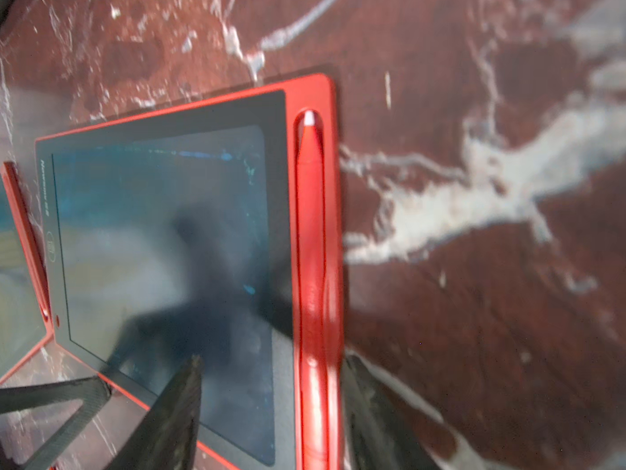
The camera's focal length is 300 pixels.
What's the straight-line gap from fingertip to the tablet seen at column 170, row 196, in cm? approx. 7.8 centimeters
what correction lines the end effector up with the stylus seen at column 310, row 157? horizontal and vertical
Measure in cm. 1.2 centimeters right and 5.8 centimeters up
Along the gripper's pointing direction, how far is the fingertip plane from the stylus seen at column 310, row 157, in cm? approx. 2.6 centimeters
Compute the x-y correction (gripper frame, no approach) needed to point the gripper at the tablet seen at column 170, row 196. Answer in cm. 4.4 centimeters left and 3.0 centimeters up
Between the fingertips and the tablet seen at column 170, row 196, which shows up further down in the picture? the fingertips
